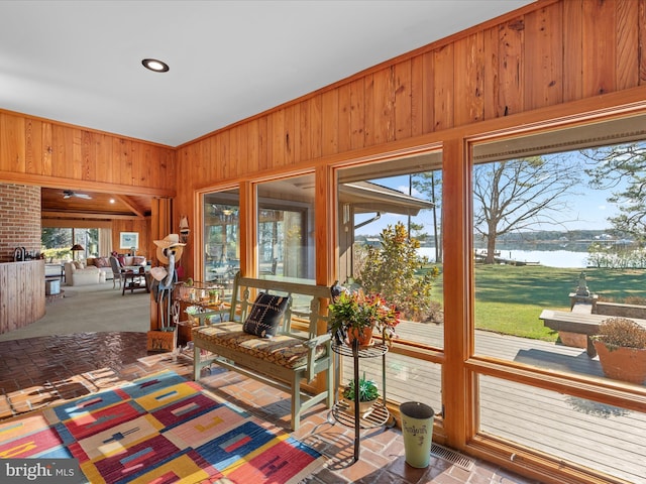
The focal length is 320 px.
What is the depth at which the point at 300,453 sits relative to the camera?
2.15 metres

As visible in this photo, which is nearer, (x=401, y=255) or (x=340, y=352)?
(x=340, y=352)

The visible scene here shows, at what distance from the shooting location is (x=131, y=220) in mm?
14125

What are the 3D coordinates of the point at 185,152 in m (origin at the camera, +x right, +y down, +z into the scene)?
(-1.99, -1.29, 4.55)

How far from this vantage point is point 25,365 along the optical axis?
369cm

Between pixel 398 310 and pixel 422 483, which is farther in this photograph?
pixel 398 310

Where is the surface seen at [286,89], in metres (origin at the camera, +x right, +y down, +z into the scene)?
(-0.33, -1.39, 2.86)

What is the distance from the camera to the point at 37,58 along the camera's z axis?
92.7 inches

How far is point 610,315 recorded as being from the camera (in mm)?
1822

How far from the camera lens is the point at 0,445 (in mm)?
2230

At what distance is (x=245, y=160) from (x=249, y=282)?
1406mm

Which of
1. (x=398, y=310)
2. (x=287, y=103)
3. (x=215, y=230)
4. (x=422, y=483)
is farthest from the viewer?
(x=215, y=230)

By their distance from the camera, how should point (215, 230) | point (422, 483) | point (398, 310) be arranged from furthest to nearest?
1. point (215, 230)
2. point (398, 310)
3. point (422, 483)

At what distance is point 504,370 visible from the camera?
204 cm

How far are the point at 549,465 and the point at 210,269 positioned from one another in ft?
13.2

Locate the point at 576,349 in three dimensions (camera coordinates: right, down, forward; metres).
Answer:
(1.54, 0.65, 1.91)

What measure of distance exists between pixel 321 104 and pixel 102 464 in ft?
10.4

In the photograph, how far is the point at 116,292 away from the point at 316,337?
8585 millimetres

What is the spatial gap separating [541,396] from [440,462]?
78cm

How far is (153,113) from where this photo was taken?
3406mm

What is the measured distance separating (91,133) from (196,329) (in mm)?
2772

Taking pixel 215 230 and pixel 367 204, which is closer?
pixel 367 204

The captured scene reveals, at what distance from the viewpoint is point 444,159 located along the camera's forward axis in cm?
221
